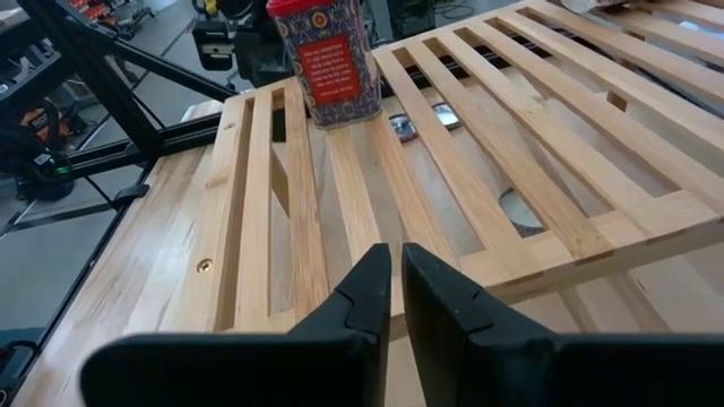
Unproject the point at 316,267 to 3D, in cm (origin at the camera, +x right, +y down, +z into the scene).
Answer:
(-1.9, 3.0, 16.2)

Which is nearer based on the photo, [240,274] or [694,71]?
[240,274]

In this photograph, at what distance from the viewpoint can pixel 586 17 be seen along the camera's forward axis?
0.269 meters

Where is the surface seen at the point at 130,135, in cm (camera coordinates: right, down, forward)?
(-39.1, -11.1, 61.7)

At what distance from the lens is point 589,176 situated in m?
0.161

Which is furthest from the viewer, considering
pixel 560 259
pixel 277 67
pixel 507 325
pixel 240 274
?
pixel 277 67

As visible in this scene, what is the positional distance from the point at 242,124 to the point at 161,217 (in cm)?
31.8

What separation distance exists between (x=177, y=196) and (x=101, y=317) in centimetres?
19.8

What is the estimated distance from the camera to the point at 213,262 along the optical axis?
17.5 cm

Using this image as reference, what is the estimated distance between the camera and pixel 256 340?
34 mm

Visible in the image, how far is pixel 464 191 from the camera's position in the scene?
17.1cm

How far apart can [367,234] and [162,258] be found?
38.7 centimetres

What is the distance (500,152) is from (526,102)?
51 millimetres

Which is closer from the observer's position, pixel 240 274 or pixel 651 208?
pixel 651 208

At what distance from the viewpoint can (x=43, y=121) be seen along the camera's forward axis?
95.05 inches

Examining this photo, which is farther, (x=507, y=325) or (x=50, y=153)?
(x=50, y=153)

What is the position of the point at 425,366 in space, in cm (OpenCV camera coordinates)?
(1.5, 3.8, 8.2)

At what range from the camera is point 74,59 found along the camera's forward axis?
1.717 feet

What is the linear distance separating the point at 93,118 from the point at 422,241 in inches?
134.67

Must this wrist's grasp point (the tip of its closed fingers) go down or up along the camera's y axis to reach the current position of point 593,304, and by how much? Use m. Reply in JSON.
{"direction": "down", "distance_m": 0.063}

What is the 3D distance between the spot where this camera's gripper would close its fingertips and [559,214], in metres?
0.083

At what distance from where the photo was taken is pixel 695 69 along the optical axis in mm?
199

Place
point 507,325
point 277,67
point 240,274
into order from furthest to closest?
point 277,67 → point 240,274 → point 507,325

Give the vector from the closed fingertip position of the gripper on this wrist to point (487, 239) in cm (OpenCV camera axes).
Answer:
(4.2, -0.3, 4.1)

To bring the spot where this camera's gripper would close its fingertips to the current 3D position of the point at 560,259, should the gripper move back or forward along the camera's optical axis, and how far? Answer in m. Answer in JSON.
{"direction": "forward", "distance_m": 0.025}

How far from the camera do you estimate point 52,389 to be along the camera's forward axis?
1.161ft

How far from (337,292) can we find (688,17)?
0.986ft
